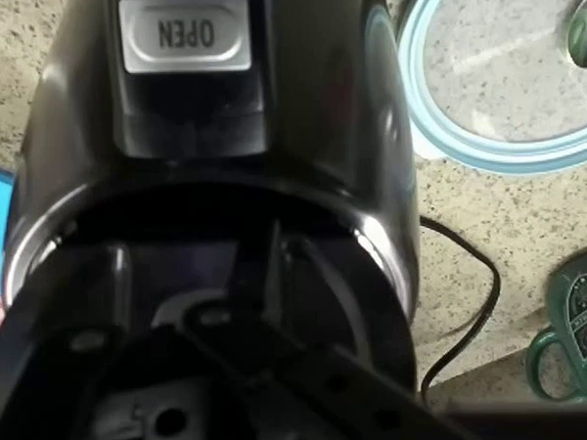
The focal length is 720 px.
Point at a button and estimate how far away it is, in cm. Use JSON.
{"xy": [184, 31], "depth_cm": 17.7}
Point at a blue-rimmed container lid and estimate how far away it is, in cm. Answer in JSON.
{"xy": [522, 114], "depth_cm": 47.6}
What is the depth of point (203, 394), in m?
0.112
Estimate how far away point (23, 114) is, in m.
0.441
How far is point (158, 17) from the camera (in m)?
0.176
